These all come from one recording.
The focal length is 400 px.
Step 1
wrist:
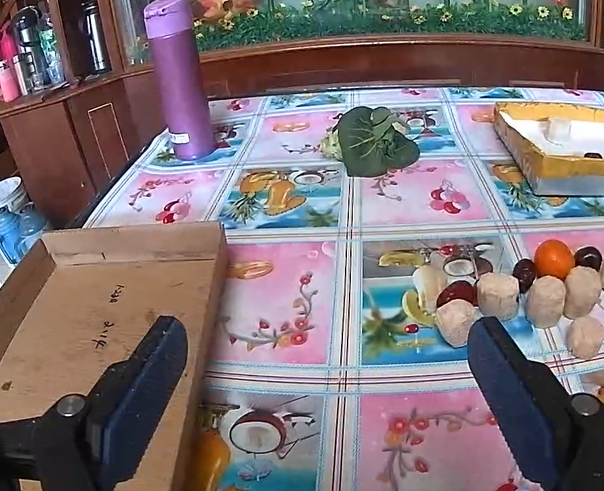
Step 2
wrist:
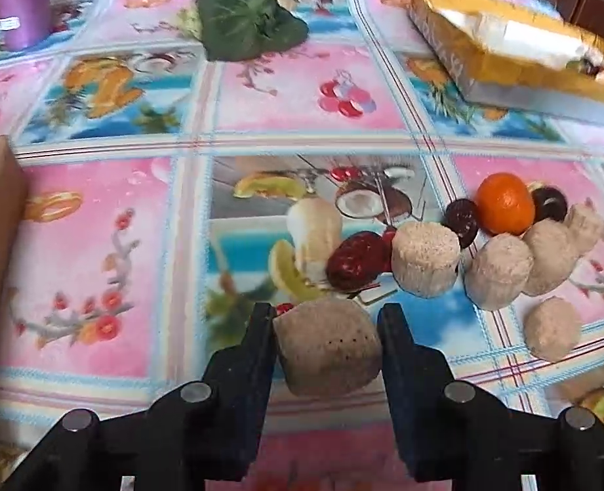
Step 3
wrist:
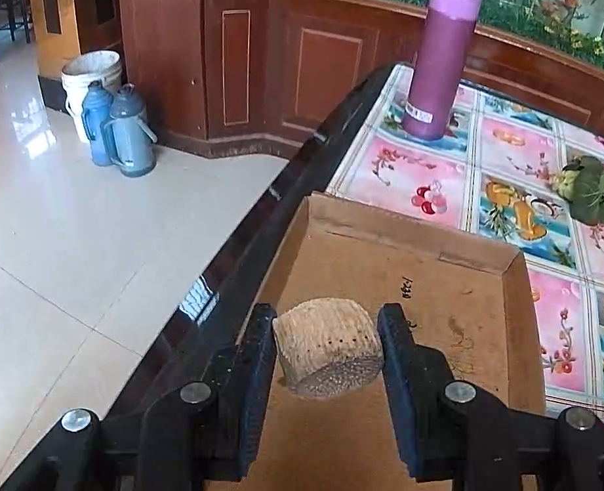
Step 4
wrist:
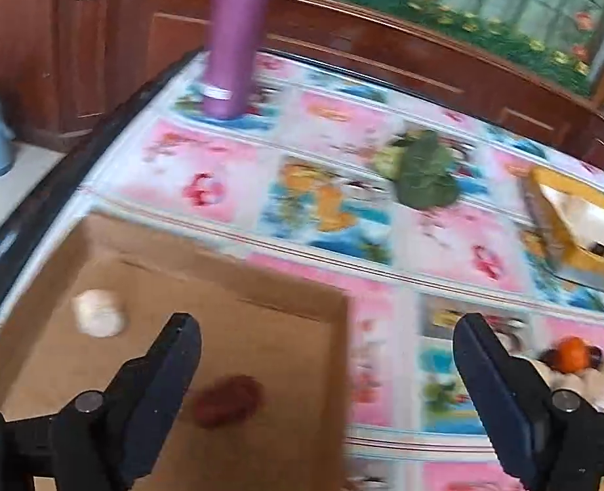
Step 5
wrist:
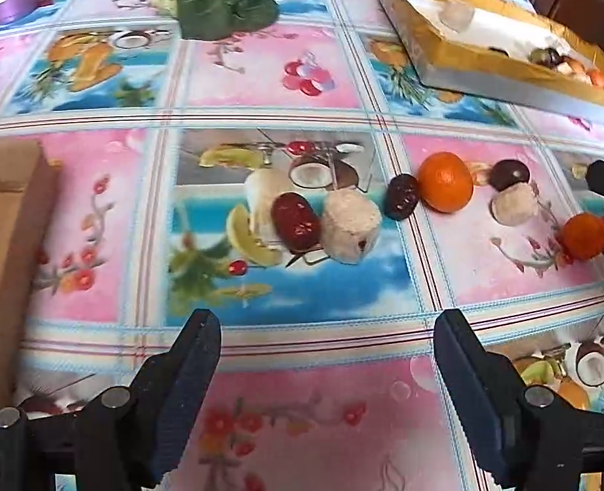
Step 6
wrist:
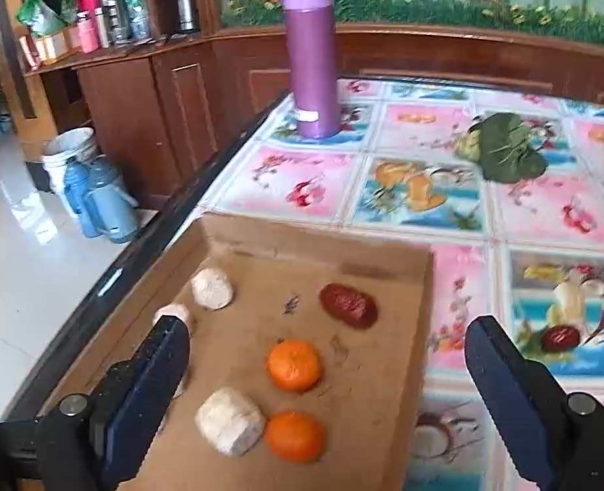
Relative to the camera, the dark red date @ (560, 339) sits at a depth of 23.4 centimetres.
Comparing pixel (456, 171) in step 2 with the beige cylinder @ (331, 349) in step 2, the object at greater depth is pixel (456, 171) in step 2.
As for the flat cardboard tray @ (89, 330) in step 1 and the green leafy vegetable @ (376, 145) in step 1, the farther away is the green leafy vegetable.
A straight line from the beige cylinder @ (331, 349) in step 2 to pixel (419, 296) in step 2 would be 8.9 centimetres long.
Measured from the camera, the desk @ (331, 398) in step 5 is 16.7 centimetres away.
